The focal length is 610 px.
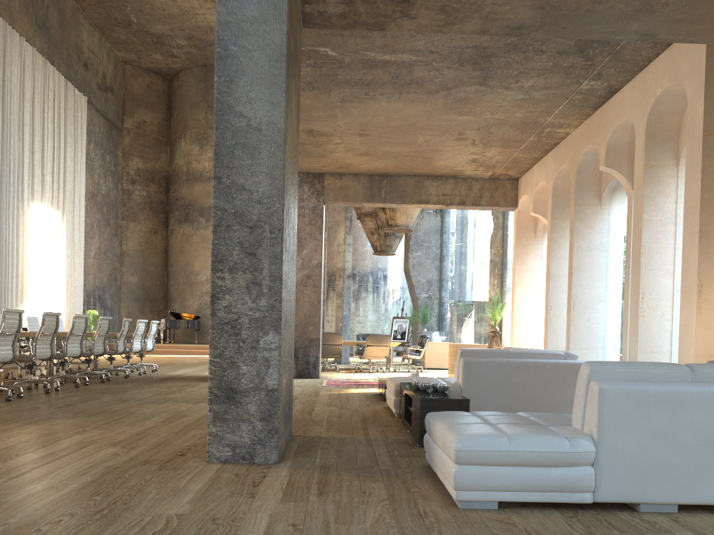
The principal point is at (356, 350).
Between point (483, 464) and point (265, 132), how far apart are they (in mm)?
2395

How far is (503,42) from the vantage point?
6241 millimetres

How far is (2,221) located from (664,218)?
15.6 m

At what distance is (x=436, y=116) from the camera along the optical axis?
27.5ft

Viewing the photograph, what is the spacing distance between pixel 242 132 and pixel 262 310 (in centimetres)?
111

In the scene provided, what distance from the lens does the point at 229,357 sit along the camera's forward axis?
3.82 meters

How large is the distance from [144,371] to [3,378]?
2.43 metres

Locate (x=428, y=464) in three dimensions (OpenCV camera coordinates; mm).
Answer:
(461, 736, 3953)

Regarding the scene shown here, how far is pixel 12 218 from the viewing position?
1632cm

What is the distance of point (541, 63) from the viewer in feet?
22.0

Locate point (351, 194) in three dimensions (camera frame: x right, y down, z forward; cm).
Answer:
(-11, -291, 1146)

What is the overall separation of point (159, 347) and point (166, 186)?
790 cm

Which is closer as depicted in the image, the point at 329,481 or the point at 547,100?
the point at 329,481

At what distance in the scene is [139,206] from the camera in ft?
82.6

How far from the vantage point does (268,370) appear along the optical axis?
3.83m

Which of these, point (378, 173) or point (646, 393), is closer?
point (646, 393)

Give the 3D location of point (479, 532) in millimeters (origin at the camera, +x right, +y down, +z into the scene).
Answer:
(515, 768, 2579)

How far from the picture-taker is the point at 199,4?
2008 cm

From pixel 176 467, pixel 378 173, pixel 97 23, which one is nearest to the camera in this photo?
pixel 176 467

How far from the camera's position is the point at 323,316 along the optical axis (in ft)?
60.5

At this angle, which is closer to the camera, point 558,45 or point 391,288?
point 558,45

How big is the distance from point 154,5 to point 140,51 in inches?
147

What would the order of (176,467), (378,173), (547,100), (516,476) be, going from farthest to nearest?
(378,173) → (547,100) → (176,467) → (516,476)
